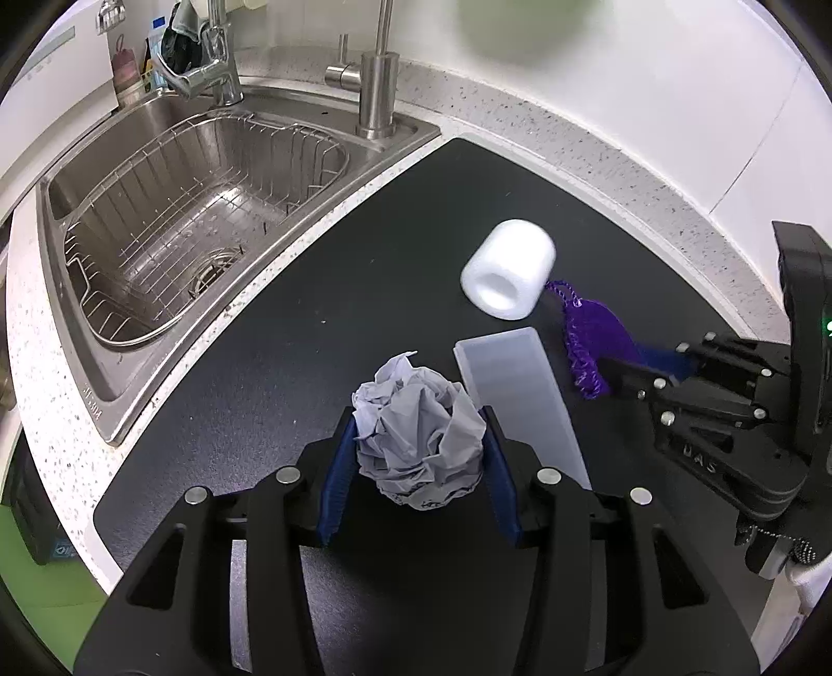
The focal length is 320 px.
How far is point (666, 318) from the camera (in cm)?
21.6
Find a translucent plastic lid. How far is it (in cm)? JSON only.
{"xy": [520, 400], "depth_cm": 15.7}
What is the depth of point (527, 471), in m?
0.08
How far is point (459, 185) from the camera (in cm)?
24.6
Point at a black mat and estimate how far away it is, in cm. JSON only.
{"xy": [363, 259], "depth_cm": 19.5}
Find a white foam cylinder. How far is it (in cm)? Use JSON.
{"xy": [510, 273], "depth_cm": 15.6}
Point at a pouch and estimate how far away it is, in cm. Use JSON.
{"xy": [593, 333], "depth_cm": 17.0}
